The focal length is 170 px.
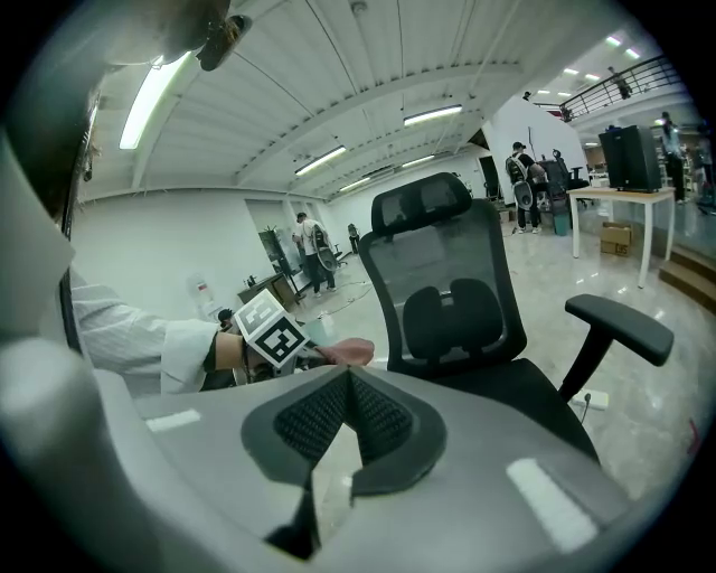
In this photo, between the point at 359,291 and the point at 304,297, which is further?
the point at 304,297

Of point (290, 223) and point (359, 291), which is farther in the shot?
point (290, 223)

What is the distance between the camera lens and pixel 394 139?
336.1cm

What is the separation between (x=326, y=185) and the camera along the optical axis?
16.650 ft

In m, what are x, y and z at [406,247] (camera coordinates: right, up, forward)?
(0.194, 0.124, 0.599)

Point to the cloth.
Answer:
(347, 351)

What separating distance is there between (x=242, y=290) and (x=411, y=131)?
513.9 centimetres

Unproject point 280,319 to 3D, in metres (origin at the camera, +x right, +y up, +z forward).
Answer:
(-0.097, -0.050, 0.209)

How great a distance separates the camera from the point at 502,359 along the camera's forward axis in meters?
0.435

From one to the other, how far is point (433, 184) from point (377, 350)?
1285 millimetres

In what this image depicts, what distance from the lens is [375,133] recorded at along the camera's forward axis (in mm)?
3160

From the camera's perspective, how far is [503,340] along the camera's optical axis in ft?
1.402

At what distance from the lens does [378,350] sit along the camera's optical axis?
1380mm

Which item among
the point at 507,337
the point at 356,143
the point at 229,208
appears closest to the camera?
the point at 507,337

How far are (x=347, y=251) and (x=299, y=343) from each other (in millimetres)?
5537

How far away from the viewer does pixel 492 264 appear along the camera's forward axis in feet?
1.528

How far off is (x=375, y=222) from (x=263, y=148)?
10.475 ft

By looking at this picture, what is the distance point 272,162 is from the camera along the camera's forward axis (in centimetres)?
289.6
